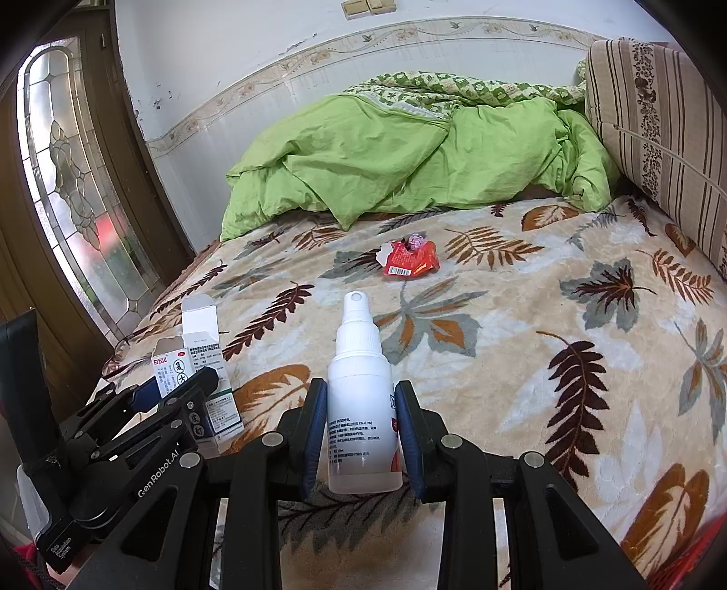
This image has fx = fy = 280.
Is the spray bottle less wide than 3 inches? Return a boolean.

true

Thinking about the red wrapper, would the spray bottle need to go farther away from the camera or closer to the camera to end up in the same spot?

farther

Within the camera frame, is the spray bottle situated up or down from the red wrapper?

down

